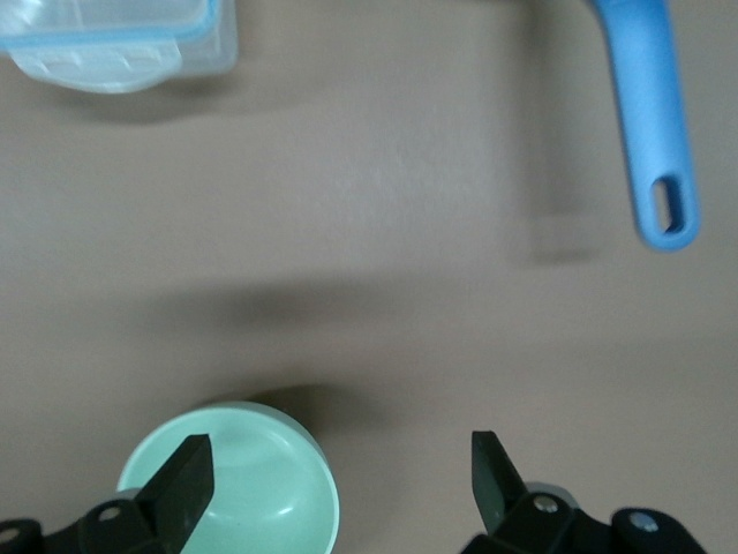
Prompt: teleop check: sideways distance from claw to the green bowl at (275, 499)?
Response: left by 5.5 centimetres

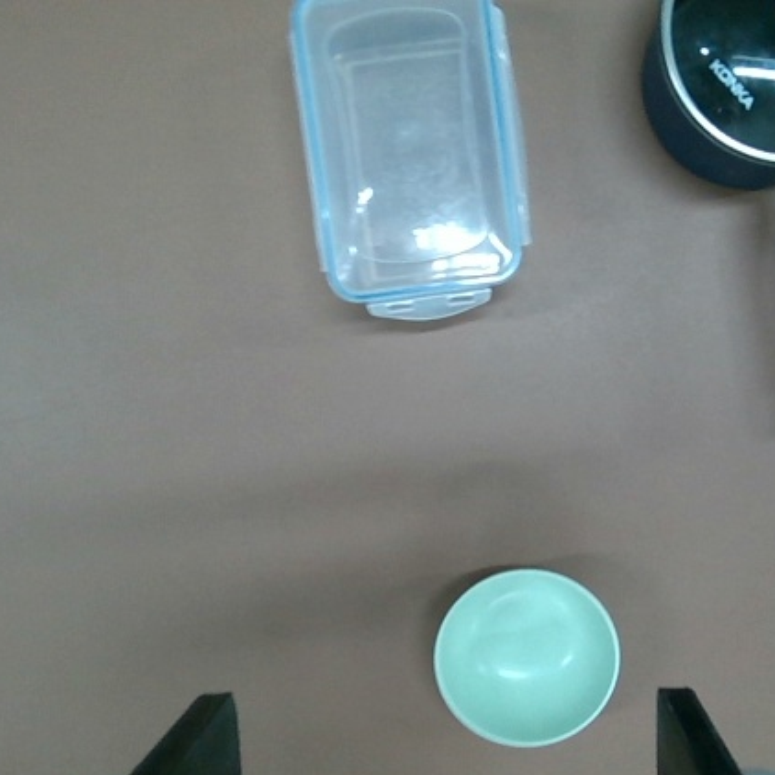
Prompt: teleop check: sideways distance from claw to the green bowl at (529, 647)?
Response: right by 4.2 centimetres

